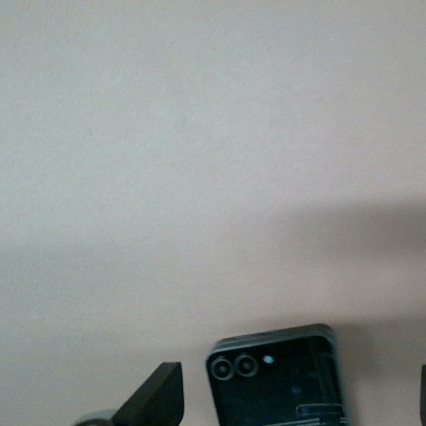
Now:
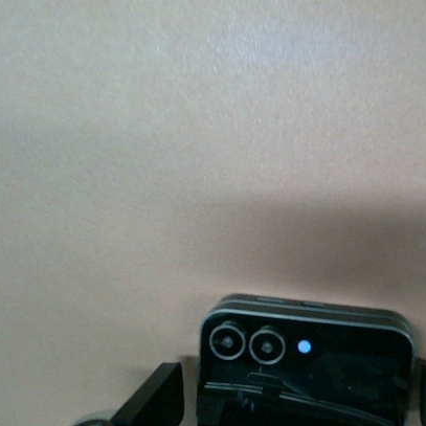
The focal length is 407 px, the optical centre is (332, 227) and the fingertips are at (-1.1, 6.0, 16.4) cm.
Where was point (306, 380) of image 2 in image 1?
[276, 379]
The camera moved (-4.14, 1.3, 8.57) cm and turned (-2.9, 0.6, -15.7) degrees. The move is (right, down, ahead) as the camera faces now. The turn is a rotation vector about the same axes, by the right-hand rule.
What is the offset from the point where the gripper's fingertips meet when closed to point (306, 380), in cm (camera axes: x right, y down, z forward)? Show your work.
Match in image 1: (276, 379)
Lens distortion: small
Corrected for the turn = (276, 379) rotated by (2.9, -0.6, 15.7) degrees = (237, 336)
Shift in x = 237 - 306 = -69 px
Pixels from centre = 237 - 332 = -95 px
Depth = (focal length · move right - pixels from centre · move ahead) / shift = (407 · (-4.14) - (-95) · 8.57) / (-69) = (-1684.98 - (-814.15)) / (-69) = -870.83 / (-69) = 12.6 cm
Right of the camera = (x - centre x) · depth / focal length = (306 - 332) · 12.6 / 407 = -0.8 cm
Down from the camera = (y - centre y) · depth / focal length = (380 - 227) · 12.6 / 407 = 4.7 cm
Offset = (right, down, depth) - fingertips = (-0.8, 4.7, 12.6) - (-1.1, 6.0, 16.4) = (0.3, -1.3, -3.8) cm
If I closed now, would that point be between the fingertips? maybe
